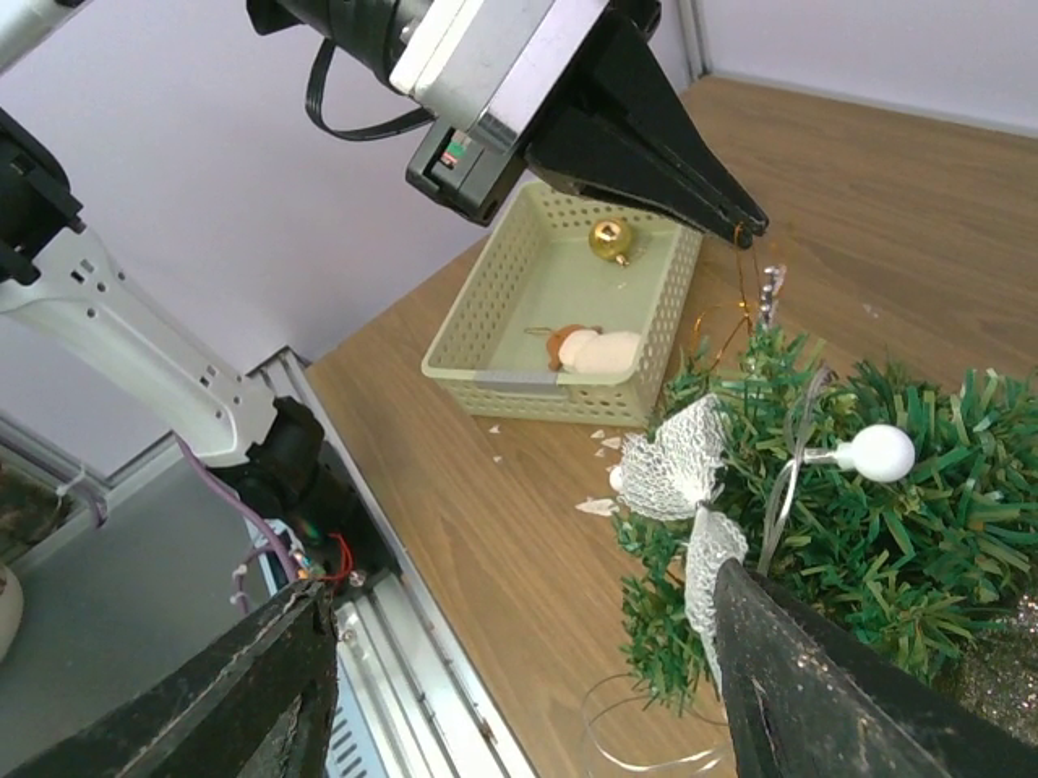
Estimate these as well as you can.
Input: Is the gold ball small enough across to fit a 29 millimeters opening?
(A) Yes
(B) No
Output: (B)
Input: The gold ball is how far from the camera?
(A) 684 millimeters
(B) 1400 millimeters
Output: (A)
